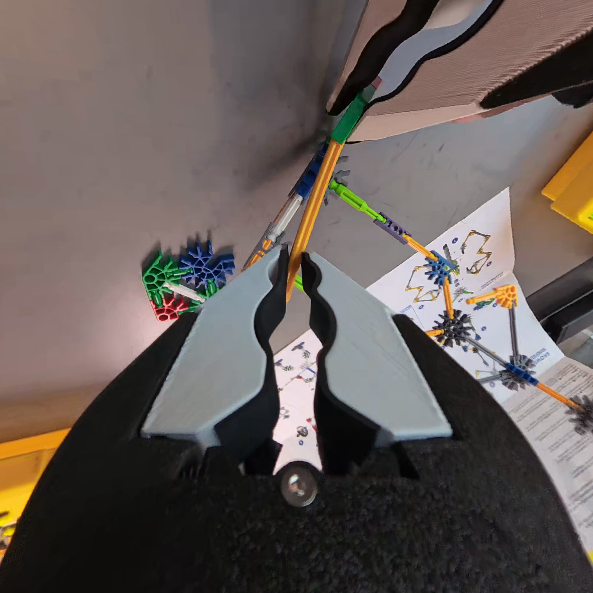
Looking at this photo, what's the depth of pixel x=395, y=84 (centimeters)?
about 17.9 cm
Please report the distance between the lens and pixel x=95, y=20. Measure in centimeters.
about 12.4 cm
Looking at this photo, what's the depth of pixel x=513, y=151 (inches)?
about 9.9 in
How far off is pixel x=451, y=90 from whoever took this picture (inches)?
about 4.1 in
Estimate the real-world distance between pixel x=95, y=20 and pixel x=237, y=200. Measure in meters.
about 0.100 m
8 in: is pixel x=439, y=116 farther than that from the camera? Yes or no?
no
